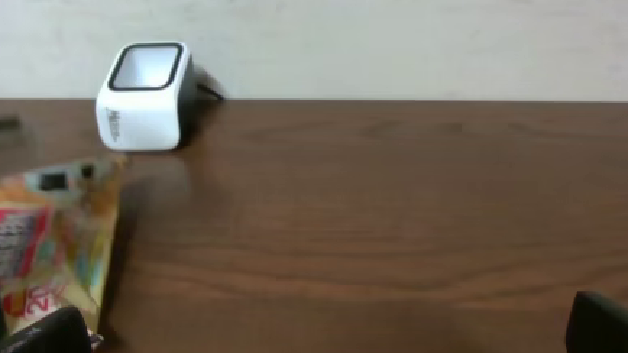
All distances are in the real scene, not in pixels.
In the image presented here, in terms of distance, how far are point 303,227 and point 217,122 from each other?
0.235 metres

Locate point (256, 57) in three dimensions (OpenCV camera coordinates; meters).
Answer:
(-0.072, -0.151, 0.591)

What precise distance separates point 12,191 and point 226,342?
0.211 m

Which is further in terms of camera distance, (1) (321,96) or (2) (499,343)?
(1) (321,96)

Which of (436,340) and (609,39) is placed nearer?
(436,340)

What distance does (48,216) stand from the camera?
345 millimetres

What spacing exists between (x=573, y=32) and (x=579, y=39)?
1.2cm

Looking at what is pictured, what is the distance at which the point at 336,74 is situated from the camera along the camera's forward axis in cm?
59.4

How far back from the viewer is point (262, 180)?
45.1 cm

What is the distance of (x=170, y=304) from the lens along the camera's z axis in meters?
0.321

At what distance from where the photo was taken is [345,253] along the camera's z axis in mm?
359

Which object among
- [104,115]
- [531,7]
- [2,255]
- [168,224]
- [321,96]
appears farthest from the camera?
[321,96]

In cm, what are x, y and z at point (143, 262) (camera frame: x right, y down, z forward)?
(-12.9, 6.5, 35.8)

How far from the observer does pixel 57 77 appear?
25.00 inches

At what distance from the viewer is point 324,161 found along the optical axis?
47.8 cm

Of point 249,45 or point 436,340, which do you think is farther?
point 249,45

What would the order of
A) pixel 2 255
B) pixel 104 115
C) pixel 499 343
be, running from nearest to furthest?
pixel 499 343
pixel 2 255
pixel 104 115

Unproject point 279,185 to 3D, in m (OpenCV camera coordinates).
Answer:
(-0.032, 0.009, 0.442)

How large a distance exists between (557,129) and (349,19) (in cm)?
26.8

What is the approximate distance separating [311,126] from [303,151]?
0.186 feet

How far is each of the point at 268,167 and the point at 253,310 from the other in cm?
18.6

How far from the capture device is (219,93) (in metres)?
0.624

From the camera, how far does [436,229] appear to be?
378mm
